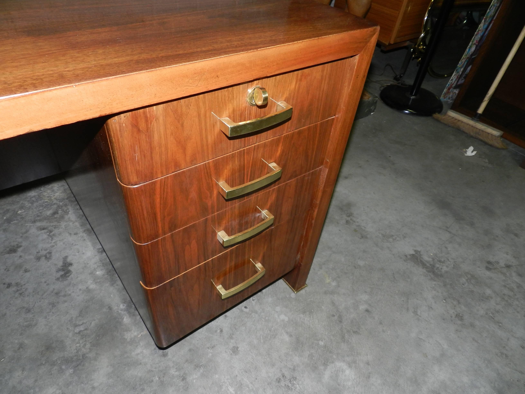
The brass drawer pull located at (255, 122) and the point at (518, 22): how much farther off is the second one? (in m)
1.0 m

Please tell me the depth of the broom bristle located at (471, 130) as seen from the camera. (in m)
1.8 m

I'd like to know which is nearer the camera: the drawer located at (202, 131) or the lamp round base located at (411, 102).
The drawer

